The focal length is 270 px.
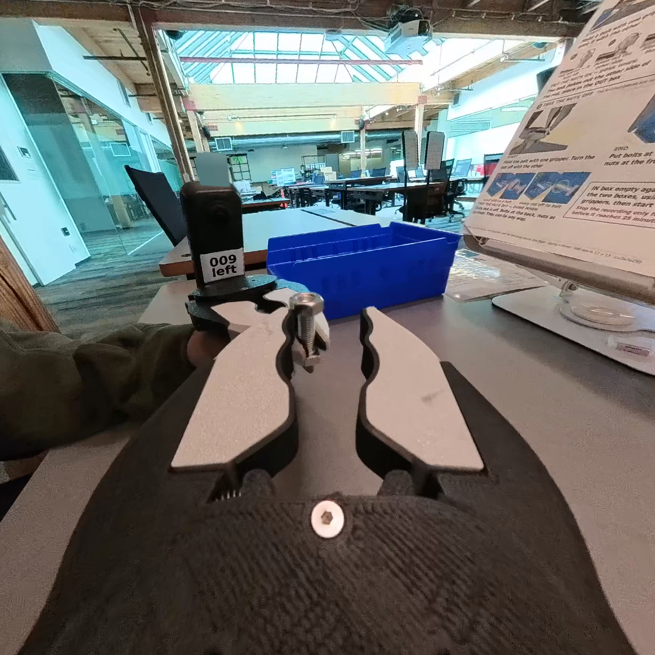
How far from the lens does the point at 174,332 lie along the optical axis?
26.7 centimetres

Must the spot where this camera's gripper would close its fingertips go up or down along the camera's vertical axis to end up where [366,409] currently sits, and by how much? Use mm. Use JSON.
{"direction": "down", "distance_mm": 31}

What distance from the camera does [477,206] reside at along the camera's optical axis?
1.345ft

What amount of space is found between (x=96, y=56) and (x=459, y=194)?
6.070 meters

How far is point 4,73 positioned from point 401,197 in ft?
18.164

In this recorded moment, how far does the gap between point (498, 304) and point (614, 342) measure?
14.1cm

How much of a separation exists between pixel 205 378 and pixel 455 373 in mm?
79

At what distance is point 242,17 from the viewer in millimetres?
3737

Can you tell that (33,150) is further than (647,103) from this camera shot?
Yes

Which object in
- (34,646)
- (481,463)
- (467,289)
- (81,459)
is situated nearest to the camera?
(34,646)

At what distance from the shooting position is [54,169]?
410.2 cm

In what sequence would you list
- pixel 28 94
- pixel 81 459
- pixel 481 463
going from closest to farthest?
1. pixel 481 463
2. pixel 81 459
3. pixel 28 94

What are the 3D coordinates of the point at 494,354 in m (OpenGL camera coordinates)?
(0.199, -0.032, -0.327)

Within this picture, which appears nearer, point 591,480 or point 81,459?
point 591,480

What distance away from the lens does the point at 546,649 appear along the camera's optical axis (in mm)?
37

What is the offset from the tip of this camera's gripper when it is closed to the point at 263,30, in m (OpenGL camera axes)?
(-0.908, 4.188, -3.734)

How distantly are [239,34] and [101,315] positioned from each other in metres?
5.368

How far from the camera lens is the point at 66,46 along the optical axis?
12.610ft

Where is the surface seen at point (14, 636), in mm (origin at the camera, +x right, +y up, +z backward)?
(-163, -161, -143)

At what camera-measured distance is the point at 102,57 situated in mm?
4249

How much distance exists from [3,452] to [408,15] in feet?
19.601

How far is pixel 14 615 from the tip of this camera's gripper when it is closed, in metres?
0.238

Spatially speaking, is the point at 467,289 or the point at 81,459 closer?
the point at 81,459

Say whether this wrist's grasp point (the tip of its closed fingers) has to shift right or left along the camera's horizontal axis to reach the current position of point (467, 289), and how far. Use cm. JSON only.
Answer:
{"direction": "right", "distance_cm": 25.5}

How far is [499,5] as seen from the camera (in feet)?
14.095

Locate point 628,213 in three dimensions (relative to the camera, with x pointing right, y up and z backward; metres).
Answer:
(0.276, 0.104, -0.252)

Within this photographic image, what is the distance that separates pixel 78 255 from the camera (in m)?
4.287
